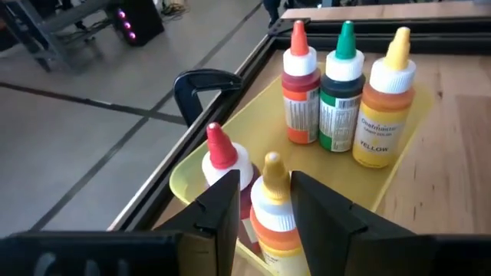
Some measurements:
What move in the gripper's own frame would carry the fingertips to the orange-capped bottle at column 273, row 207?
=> Right: 0.002 m / down: 0.010 m / back: 0.003 m.
